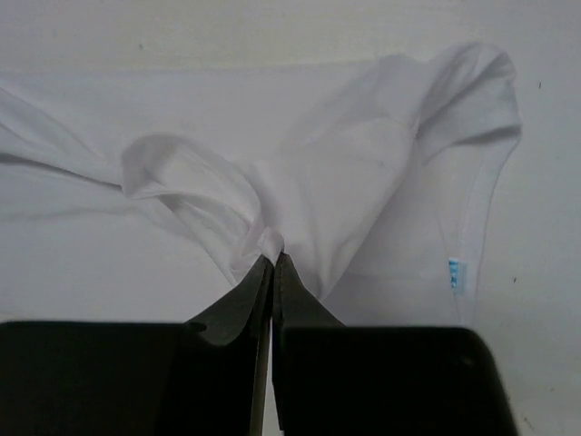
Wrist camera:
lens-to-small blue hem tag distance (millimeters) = 217
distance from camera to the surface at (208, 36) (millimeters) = 262
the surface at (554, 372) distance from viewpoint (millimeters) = 202
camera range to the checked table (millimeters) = No checked table visible.
